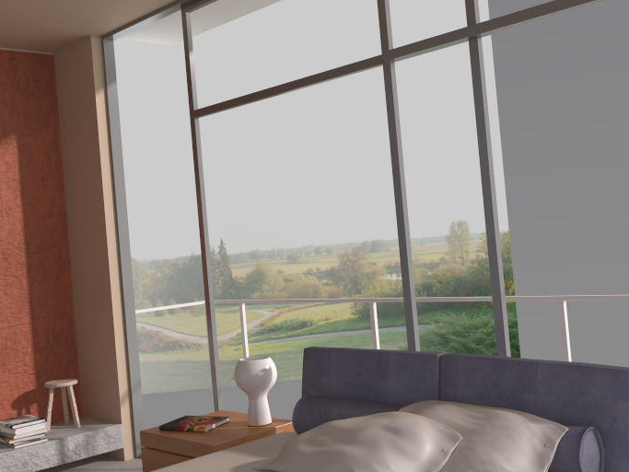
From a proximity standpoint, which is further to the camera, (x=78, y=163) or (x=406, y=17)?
(x=406, y=17)

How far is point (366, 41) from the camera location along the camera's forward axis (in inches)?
921

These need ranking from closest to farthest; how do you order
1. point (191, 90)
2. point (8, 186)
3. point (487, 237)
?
point (487, 237) < point (191, 90) < point (8, 186)

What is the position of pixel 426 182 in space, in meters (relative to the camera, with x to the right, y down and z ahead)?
(3.21, -1.52, 23.50)

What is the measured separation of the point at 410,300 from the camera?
4151mm

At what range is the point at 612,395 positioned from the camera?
9.78 feet

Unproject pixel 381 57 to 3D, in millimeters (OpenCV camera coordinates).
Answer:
(348, -925, 4241)

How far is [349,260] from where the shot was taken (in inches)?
915

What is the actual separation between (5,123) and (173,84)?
17176mm

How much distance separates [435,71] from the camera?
2356 cm

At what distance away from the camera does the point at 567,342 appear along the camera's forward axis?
4.41 meters

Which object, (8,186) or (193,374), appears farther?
(193,374)

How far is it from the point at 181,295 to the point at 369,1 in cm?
994

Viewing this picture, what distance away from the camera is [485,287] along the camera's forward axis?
23.6 meters

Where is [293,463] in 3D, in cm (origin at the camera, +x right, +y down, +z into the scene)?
(-8, 88, 319)

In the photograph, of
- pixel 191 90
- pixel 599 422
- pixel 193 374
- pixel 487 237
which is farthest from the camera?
pixel 193 374

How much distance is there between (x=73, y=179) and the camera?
20.7 feet

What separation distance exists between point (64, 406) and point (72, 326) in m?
0.62

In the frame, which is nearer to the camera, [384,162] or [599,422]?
[599,422]

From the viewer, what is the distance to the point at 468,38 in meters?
3.85

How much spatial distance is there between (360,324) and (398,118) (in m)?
19.3

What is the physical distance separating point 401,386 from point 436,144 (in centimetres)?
2039

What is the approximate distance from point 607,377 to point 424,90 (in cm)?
2115
